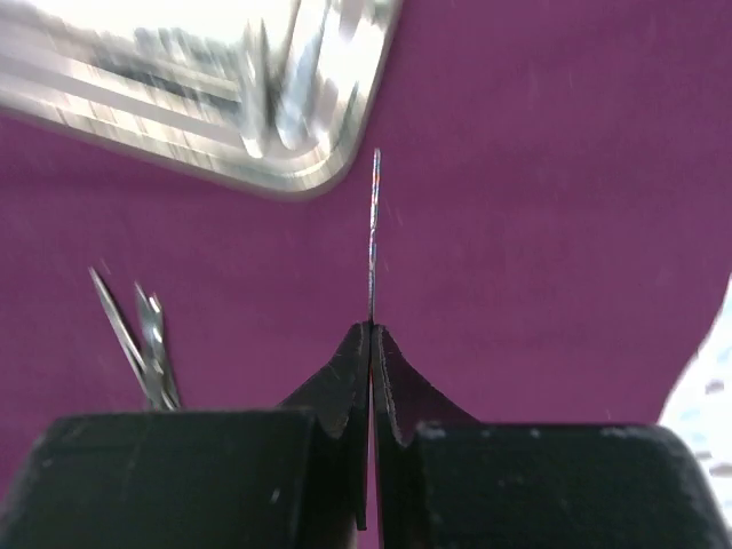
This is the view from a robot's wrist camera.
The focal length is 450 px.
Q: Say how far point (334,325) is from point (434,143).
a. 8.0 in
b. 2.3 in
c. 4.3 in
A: c.
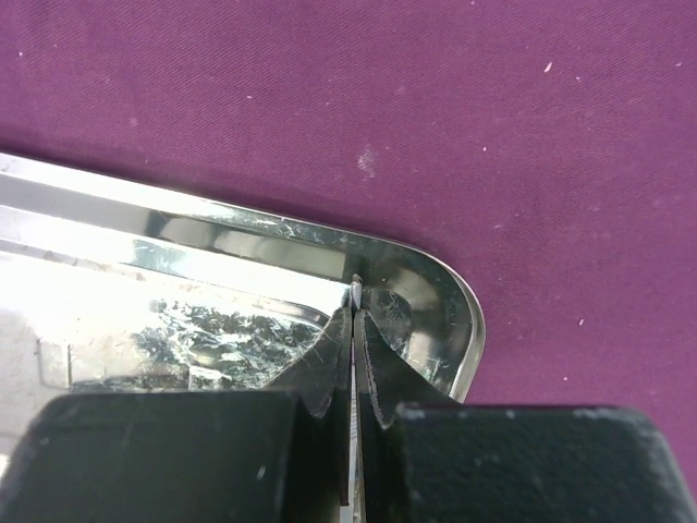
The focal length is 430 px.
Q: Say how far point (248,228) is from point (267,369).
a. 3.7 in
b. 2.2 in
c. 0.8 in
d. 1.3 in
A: b.
